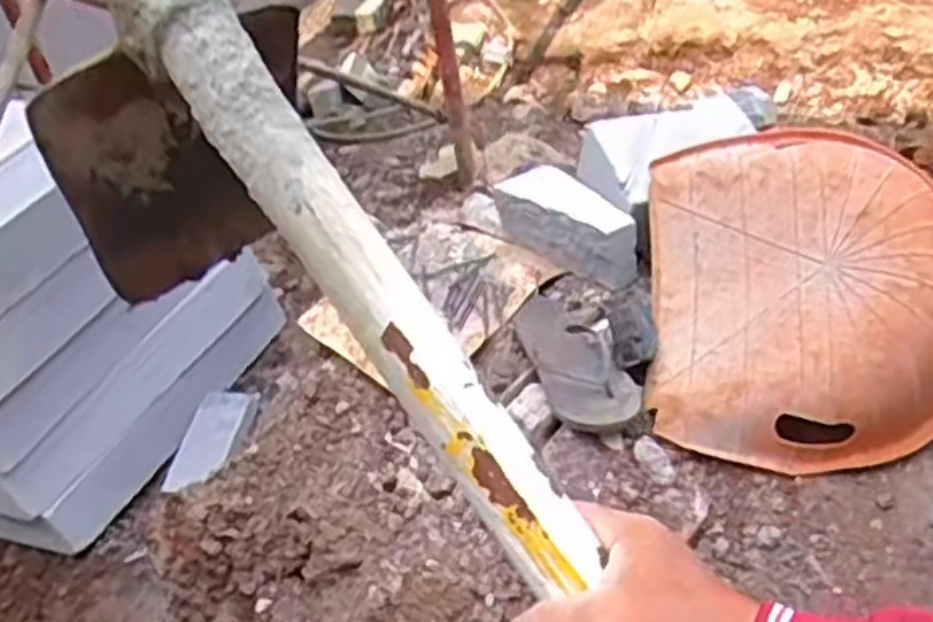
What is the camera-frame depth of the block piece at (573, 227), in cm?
125.4
